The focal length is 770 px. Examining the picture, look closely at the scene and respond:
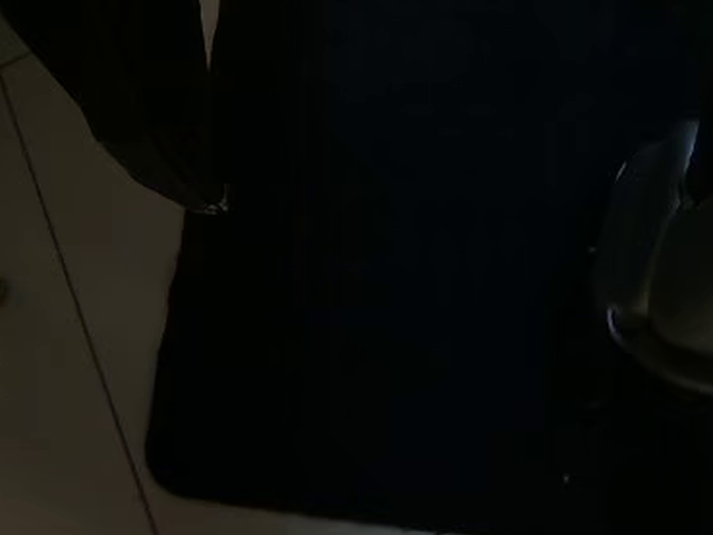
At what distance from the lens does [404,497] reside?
65.5cm

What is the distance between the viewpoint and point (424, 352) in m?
0.681

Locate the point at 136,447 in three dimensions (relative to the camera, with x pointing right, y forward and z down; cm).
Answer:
(-20.5, 71.7, 16.8)

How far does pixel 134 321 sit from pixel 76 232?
11.6 centimetres

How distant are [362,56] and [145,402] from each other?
0.395 meters

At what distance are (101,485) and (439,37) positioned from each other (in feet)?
1.753

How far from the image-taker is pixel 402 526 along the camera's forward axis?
64.9 cm

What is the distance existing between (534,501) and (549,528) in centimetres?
2.5

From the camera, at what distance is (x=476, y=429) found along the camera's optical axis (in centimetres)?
65.4

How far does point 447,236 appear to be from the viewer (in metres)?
0.700

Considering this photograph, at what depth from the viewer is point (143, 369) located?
0.732m

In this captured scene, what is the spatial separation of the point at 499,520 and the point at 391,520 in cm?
9.3

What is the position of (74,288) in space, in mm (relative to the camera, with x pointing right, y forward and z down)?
(-278, 766, 21)

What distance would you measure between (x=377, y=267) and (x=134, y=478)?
0.298 meters

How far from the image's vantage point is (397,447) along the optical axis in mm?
667

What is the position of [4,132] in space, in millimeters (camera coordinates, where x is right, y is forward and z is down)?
(-374, 832, -144)

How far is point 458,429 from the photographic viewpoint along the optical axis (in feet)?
2.150

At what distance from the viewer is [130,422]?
2.369 ft
